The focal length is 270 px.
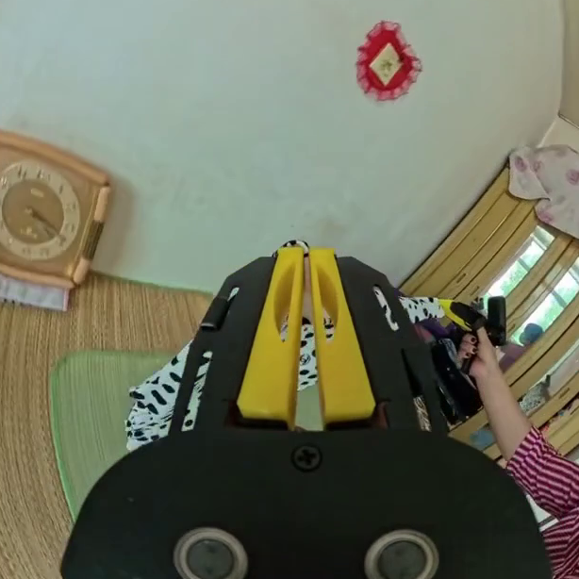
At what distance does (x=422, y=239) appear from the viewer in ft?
5.728

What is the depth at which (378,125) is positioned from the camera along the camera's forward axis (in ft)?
2.586

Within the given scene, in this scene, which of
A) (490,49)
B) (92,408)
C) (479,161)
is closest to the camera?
(92,408)

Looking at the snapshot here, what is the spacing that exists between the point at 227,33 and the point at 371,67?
0.470 m

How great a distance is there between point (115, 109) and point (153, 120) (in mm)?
89

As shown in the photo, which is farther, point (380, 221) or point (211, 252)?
point (380, 221)

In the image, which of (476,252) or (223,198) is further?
(476,252)

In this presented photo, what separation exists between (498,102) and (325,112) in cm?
115.9

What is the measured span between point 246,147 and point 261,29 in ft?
1.004

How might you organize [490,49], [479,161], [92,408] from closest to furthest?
[92,408]
[490,49]
[479,161]

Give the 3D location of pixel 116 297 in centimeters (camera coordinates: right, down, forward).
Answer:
(-48.3, 3.3, 66.0)

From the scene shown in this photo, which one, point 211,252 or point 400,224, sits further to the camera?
point 400,224

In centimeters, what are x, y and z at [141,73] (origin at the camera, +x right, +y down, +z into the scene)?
(-31.3, -42.2, 37.6)

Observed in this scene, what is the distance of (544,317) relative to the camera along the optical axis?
1349 mm

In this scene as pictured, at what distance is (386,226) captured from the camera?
4.521 ft

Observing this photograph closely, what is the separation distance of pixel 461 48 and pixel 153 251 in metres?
1.359

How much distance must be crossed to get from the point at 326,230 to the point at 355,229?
18.9 centimetres

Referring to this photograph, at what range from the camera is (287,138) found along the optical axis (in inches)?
26.65

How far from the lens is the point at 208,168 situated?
0.631 meters

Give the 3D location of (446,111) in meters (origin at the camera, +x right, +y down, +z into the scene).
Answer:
(0.684, -0.764, 0.862)

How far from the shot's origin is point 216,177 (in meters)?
0.666

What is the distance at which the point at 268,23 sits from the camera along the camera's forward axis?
402 mm

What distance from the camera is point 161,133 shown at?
0.497 meters
